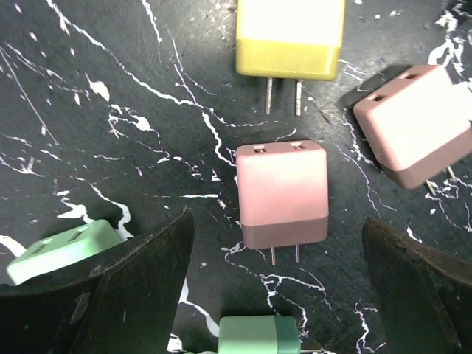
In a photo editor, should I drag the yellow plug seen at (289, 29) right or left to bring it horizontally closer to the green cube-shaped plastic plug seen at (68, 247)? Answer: left
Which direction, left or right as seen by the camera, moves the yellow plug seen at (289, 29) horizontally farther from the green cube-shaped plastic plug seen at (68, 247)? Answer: right
